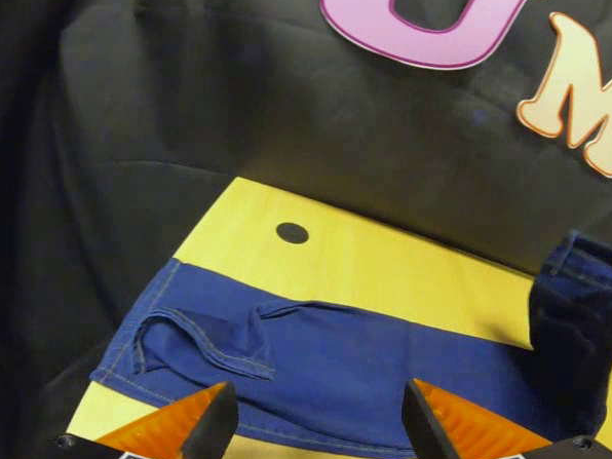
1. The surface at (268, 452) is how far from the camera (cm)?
Approximately 23.4 cm.
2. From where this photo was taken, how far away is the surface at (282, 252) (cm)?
Its depth is about 49.5 cm.
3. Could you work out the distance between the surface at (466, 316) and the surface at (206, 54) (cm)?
Around 64.6 cm.
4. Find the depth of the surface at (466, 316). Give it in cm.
Close to 45.9 cm.
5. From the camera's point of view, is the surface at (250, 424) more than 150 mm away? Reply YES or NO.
YES
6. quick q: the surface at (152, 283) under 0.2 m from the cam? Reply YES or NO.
NO
